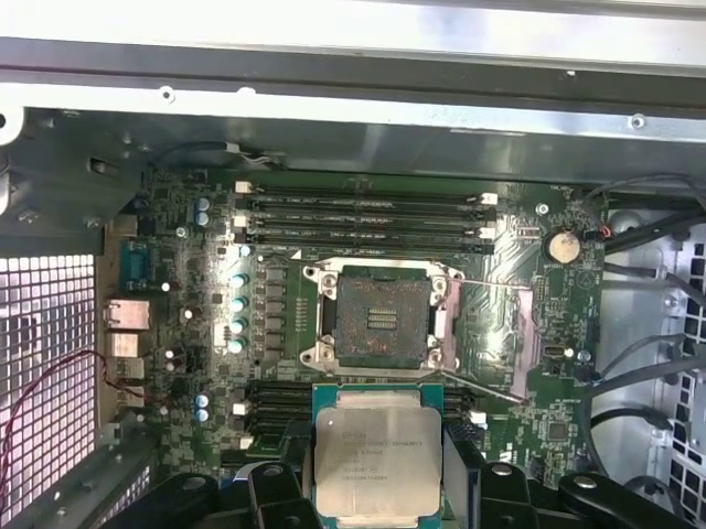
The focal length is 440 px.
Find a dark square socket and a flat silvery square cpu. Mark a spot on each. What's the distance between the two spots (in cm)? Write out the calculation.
Dark square socket: pixel (381, 320), depth ≈ 28.1 cm
Flat silvery square cpu: pixel (377, 456), depth ≈ 14.4 cm
Gap across the image ≈ 3.1 cm
Depth gap = 28.1 − 14.4 = 13.7 cm
Distance = √(gap across the image² + depth gap²) = √(3.1² + 13.7²) = 14.0 cm
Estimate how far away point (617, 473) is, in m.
0.309
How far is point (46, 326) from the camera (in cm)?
20.3
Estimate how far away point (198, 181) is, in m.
0.275
